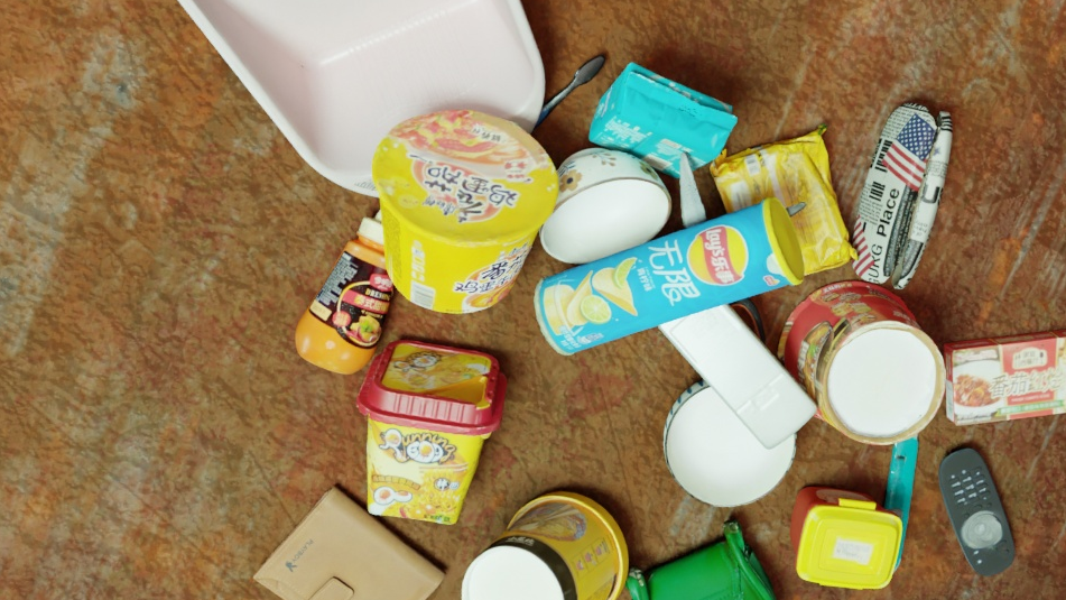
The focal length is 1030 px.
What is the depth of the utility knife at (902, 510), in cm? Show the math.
Opposite edges: (914, 437), (897, 568)
Real size parallel to the image plane: about 12.7 cm
Apparent size = sqrt((914 - 897)^2 + (568 - 437)^2) = 132 px
Depth = focal length * real size / apparent size = 1030 * 12.7 / 132 = 99.1 cm
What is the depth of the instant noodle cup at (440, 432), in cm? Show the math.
Opposite edges: (433, 343), (434, 523)
Real size parallel to the image plane: about 15.3 cm
Apparent size = sqrt((434 - 433)^2 + (523 - 343)^2) = 180 px
Depth = focal length * real size / apparent size = 1030 * 15.3 / 180 = 87.5 cm
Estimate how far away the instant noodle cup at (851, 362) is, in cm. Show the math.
Opposite edges: (810, 293), (918, 434)
Real size parallel to the image plane: about 15.7 cm
Apparent size = sqrt((918 - 810)^2 + (434 - 293)^2) = 178 px
Depth = focal length * real size / apparent size = 1030 * 15.7 / 178 = 90.8 cm
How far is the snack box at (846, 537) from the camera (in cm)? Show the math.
Opposite edges: (790, 537), (903, 537)
Real size parallel to the image plane: about 10.4 cm
Apparent size = 903 - 790 = 113 px
Depth = focal length * real size / apparent size = 1030 * 10.4 / 113 = 94.8 cm
